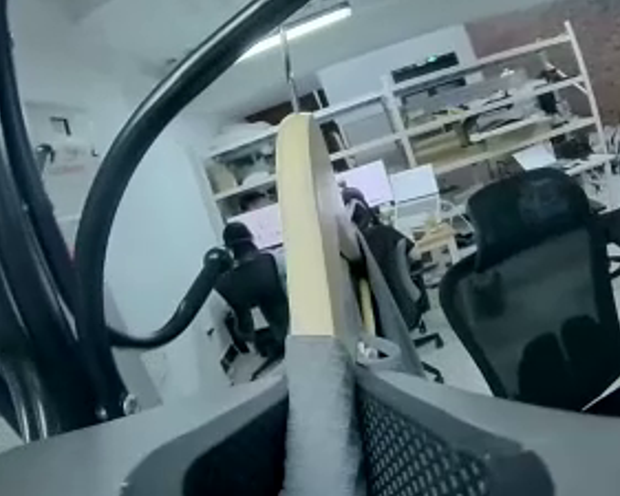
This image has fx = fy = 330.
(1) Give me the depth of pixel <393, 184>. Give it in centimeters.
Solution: Roughly 244.5 centimeters.
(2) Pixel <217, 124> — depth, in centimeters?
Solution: Roughly 380.7 centimeters.
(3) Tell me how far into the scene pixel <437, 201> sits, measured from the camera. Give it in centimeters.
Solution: Roughly 223.5 centimeters.
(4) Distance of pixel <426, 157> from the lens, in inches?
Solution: Roughly 107.7 inches.
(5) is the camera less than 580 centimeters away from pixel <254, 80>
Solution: Yes.
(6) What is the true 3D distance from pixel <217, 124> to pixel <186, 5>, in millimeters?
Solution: Roughly 1888 millimeters.
